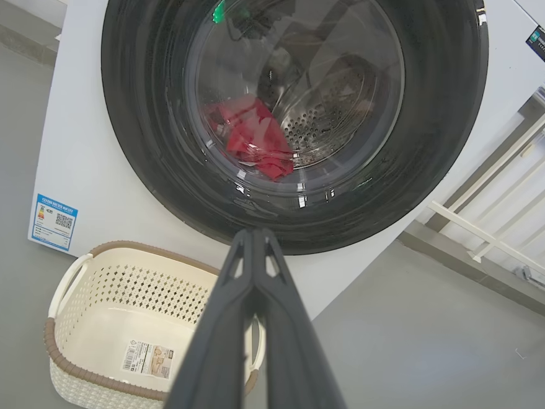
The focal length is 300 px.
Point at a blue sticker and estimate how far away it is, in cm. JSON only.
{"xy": [55, 215], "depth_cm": 46.0}
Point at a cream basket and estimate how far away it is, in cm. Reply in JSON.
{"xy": [132, 292], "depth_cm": 50.0}
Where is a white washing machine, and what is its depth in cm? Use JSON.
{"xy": [330, 46], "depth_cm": 39.4}
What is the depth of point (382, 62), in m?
0.38
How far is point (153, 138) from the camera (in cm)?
38.3
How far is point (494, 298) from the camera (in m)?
1.31
